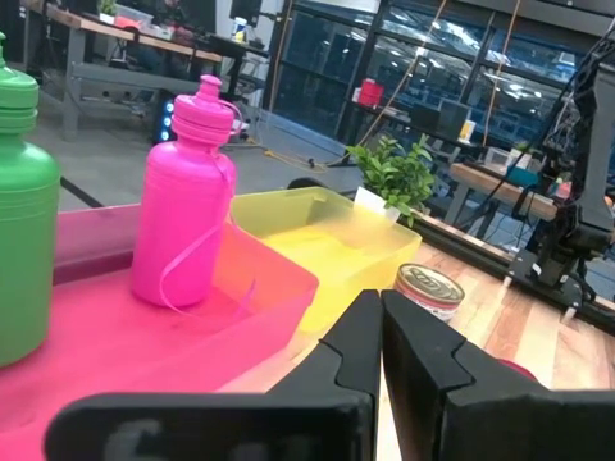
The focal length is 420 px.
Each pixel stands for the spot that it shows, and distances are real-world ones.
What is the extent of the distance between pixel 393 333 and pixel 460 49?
4.700 metres

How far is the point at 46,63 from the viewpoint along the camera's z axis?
11.057 ft

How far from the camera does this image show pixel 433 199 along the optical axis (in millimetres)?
2715

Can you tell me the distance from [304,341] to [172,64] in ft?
12.195

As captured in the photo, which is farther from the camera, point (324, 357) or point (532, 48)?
point (532, 48)

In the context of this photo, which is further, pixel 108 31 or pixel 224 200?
pixel 108 31

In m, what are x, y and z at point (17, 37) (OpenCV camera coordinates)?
(-2.241, -1.497, 3.429)

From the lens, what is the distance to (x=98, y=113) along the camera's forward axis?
3.637 meters

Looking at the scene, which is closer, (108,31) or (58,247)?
(58,247)

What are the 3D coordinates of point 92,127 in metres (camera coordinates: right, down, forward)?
(-1.735, -0.838, 3.536)

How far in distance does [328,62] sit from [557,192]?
3.576m

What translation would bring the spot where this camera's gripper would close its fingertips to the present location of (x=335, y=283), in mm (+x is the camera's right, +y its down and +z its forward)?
(6, 30, 282)

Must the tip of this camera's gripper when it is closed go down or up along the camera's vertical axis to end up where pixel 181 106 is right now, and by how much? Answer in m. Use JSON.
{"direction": "up", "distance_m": 0.118}

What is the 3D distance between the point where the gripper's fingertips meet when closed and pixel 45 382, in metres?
0.274

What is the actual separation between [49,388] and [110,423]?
0.991 feet

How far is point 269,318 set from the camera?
318mm

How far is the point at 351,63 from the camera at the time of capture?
4.728 m

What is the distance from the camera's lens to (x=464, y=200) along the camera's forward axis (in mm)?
1974

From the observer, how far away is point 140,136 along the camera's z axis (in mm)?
3709

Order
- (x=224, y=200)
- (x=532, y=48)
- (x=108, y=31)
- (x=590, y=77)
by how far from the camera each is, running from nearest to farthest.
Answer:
1. (x=224, y=200)
2. (x=590, y=77)
3. (x=108, y=31)
4. (x=532, y=48)

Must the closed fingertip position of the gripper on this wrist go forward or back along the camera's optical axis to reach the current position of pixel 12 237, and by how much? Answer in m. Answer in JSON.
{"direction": "forward", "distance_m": 0.142}

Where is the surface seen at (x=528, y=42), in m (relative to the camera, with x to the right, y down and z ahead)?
(2.115, -1.799, 3.777)

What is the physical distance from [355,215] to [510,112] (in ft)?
13.047

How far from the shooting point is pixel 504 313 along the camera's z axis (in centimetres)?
58.1

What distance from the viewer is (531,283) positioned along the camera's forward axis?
0.669 m

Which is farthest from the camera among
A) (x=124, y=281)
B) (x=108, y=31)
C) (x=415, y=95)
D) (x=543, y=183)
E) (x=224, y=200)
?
(x=415, y=95)

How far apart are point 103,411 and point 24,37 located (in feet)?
13.842
